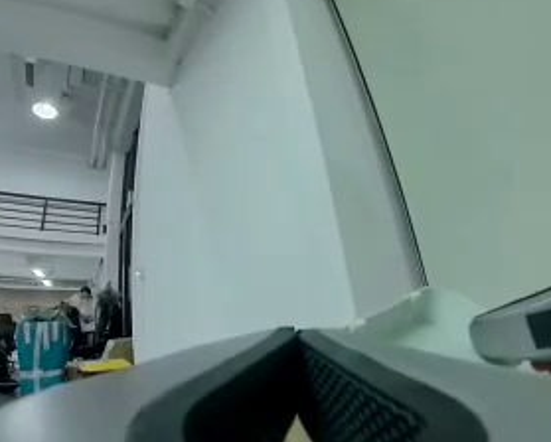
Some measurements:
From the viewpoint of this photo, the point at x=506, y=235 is 470 millimeters away.
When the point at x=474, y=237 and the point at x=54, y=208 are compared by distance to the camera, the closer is the point at x=474, y=237.
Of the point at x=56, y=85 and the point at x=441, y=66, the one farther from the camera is the point at x=56, y=85.
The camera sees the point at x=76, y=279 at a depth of 6491 millimeters.
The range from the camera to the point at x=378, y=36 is 744 millimeters.
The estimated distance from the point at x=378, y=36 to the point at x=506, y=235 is 655 millimeters.
